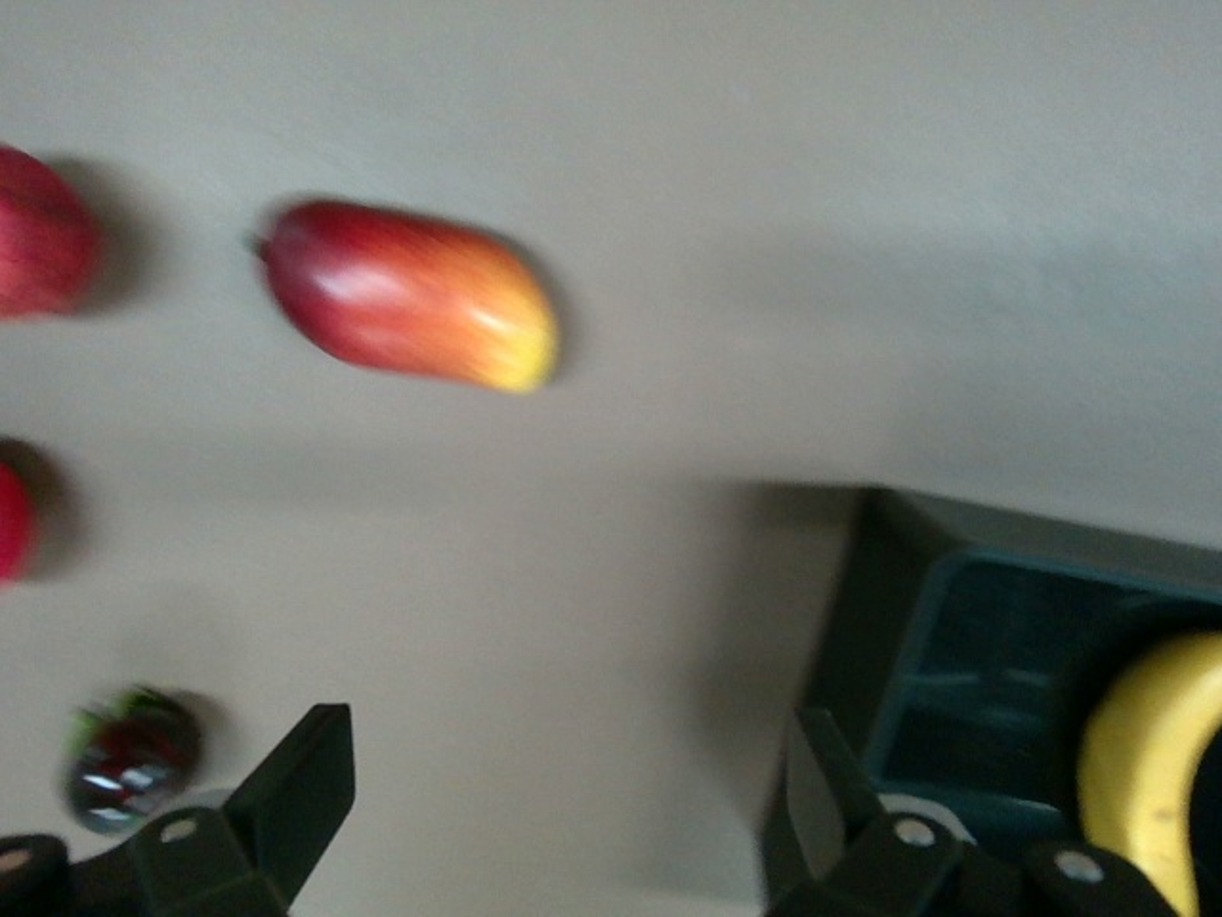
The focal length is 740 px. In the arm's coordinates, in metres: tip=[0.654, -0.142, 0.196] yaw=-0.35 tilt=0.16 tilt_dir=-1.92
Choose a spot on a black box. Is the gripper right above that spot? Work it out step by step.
Black box: at (993, 669)
Spot straight below the gripper: (595, 494)
Error right in the image ≈ 0.206 m
Error up in the image ≈ -0.100 m
Image right, in the arm's axes = (cos(yaw), sin(yaw)) = (cos(-0.35), sin(-0.35)) = (0.939, -0.343)
Image up, in the arm's axes = (-sin(yaw), cos(yaw)) = (0.343, 0.939)
Move = error right × image right + error up × image up = 0.206 × (0.939, -0.343) + (-0.100) × (0.343, 0.939) = (0.159, -0.165) m
New position = tip + move = (0.654, -0.142) + (0.159, -0.165) = (0.813, -0.307) m
Distance to move = √(0.159² + (-0.165)²) = 0.229 m
Lined up (within 0.02 m)? 0.229 ≥ 0.02, so no
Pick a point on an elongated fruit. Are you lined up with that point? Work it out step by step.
Elongated fruit: at (409, 295)
Spot straight below the gripper: (595, 494)
Error right in the image ≈ -0.065 m
Error up in the image ≈ 0.097 m
Image right, in the arm's axes = (cos(yaw), sin(yaw)) = (cos(-0.35), sin(-0.35)) = (0.939, -0.343)
Image up, in the arm's axes = (-sin(yaw), cos(yaw)) = (0.343, 0.939)
Move = error right × image right + error up × image up = -0.065 × (0.939, -0.343) + 0.097 × (0.343, 0.939) = (-0.028, 0.113) m
New position = tip + move = (0.654, -0.142) + (-0.028, 0.113) = (0.626, -0.029) m
Distance to move = √((-0.028)² + 0.113²) = 0.116 m
Lined up (within 0.02 m)? 0.116 ≥ 0.02, so no
